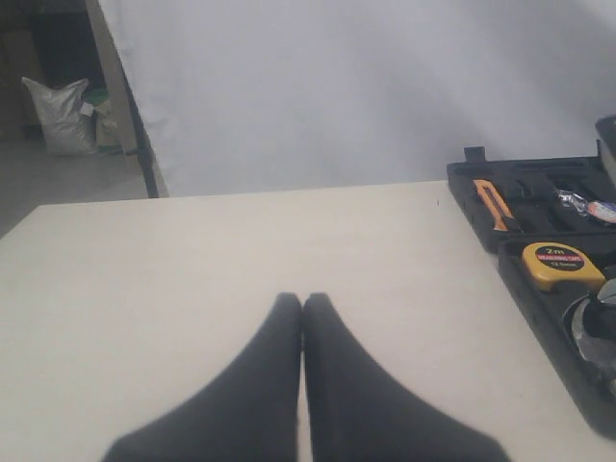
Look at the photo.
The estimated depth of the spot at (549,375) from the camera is 0.339 m.
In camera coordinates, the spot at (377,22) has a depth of 0.580 m.
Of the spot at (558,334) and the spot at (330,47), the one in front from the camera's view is the spot at (558,334).
